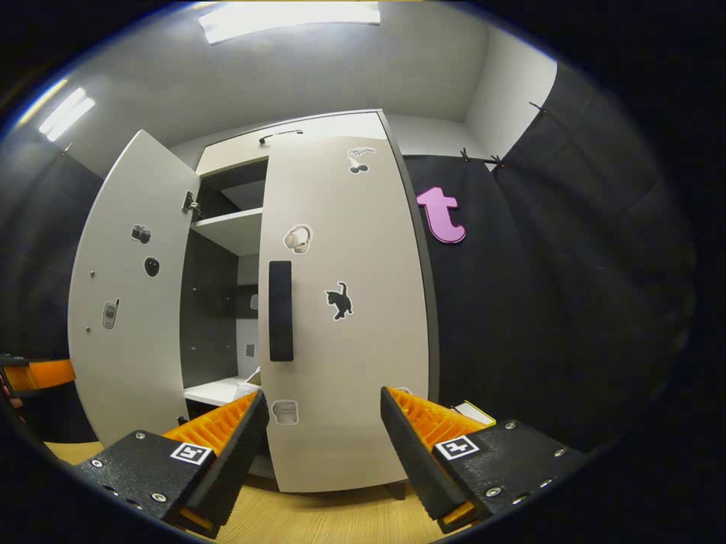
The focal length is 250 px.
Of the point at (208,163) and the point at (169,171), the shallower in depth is the point at (169,171).
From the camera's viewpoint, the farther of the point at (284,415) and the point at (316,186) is the point at (316,186).
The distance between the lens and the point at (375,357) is 13.0 inches.
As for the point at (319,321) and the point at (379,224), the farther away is the point at (379,224).
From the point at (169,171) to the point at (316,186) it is 13.4 inches.
